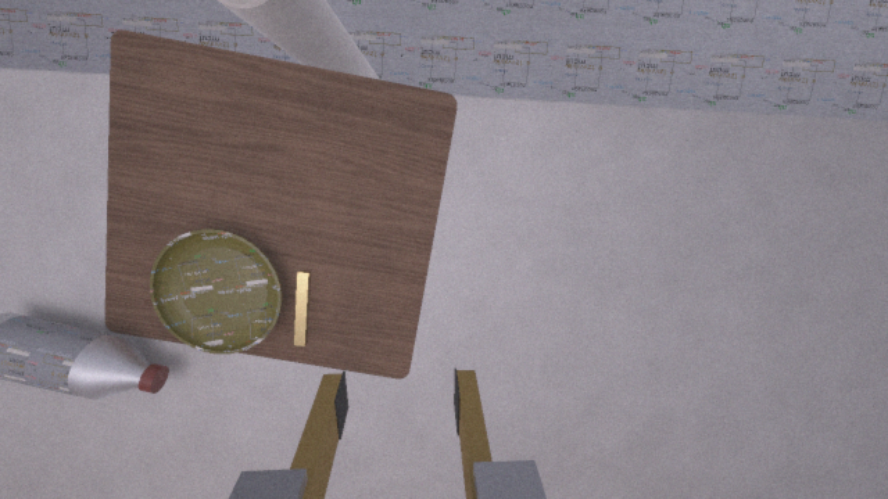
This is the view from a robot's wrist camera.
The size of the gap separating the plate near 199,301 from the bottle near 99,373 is 1.2 inches.
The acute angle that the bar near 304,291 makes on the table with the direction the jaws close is 83°.
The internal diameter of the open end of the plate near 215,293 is 5.4 inches.
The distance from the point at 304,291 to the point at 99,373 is 8.7 inches.
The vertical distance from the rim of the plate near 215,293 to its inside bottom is 0.6 inches.
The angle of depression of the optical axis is 79°.
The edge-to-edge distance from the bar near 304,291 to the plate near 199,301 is 0.6 inches.
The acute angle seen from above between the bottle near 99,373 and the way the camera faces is 73°.
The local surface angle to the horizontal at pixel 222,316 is 0°.
